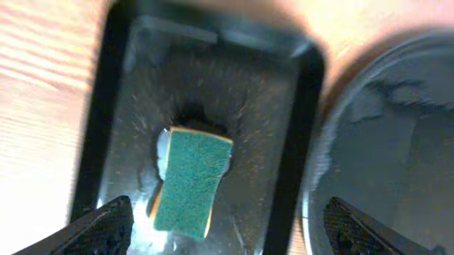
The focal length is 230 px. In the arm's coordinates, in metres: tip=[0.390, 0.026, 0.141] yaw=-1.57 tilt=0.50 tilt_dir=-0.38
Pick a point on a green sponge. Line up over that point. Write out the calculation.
Green sponge: pixel (191, 180)
Going straight down, the gripper lands at: (203, 167)
Gap right in the image ≈ -0.010 m
Gap up in the image ≈ -0.012 m
Image right, in the arm's axes = (cos(yaw), sin(yaw)) = (cos(-1.57), sin(-1.57)) = (0.001, -1.000)
Image up, in the arm's axes = (-sin(yaw), cos(yaw)) = (1.000, 0.001)
Move = gap right * image right + gap up * image up = -0.010 * (0.001, -1.000) + (-0.012) * (1.000, 0.001) = (-0.012, 0.010) m
Target = tip + move = (0.390, 0.026) + (-0.012, 0.010) = (0.378, 0.036) m
Length of the move = sqrt((-0.012)^2 + 0.010^2) = 0.016 m
Lined up before moving (within 0.02 m)? 0.016 < 0.02, so yes
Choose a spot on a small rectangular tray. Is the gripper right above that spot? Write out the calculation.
Small rectangular tray: pixel (99, 127)
Going straight down, the gripper lands at: (203, 167)
Gap right in the image ≈ -0.088 m
Gap up in the image ≈ 0.034 m
Image right, in the arm's axes = (cos(yaw), sin(yaw)) = (cos(-1.57), sin(-1.57)) = (0.001, -1.000)
Image up, in the arm's axes = (-sin(yaw), cos(yaw)) = (1.000, 0.001)
Move = gap right * image right + gap up * image up = -0.088 * (0.001, -1.000) + 0.034 * (1.000, 0.001) = (0.034, 0.088) m
Target = tip + move = (0.390, 0.026) + (0.034, 0.088) = (0.424, 0.114) m
Length of the move = sqrt(0.034^2 + 0.088^2) = 0.094 m
Lined up (within 0.02 m)? 0.094 >= 0.02, so no
